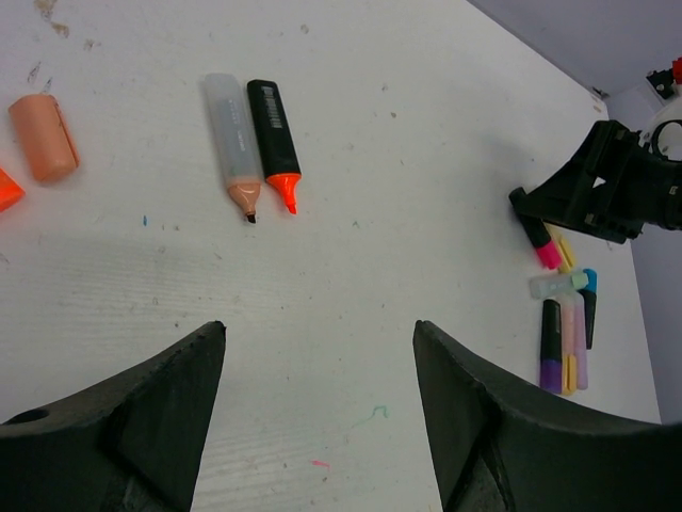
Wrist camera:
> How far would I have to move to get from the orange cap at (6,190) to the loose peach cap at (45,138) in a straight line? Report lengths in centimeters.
3.1
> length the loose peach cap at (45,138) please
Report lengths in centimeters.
4.2
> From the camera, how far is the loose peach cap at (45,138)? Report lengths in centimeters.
20.3
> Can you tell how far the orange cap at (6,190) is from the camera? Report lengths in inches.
7.8
